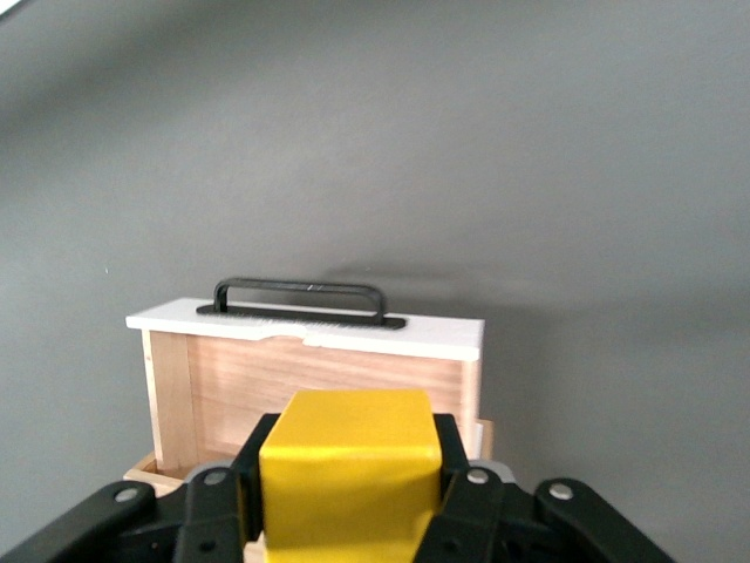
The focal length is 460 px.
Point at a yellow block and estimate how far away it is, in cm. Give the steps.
Location: (349, 458)
Edges: (261, 476), (438, 476)
Apparent size = 438 − 261 = 177 px
Real size ≈ 4.5 cm
Distance = focal length × real size ÷ apparent size = 460 × 4.5 ÷ 177 = 11.7 cm
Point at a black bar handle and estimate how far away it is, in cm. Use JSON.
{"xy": [379, 319], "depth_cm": 39.1}
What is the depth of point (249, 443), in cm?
13.6
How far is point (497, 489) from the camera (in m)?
0.109
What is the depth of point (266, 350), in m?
0.465
